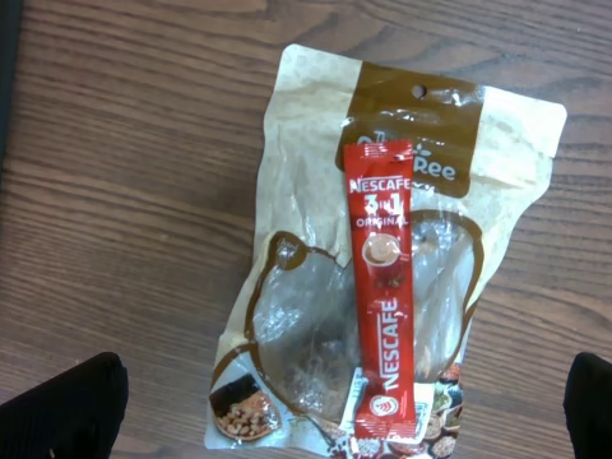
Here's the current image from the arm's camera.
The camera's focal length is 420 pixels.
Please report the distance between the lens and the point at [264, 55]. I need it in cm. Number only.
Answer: 23.0
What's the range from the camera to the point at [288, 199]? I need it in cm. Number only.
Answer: 22.3
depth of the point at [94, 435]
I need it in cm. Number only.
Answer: 8.7
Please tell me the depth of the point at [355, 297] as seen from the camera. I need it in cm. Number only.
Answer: 21.6
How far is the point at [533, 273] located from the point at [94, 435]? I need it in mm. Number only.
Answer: 227
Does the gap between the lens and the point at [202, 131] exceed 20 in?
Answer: Nope.
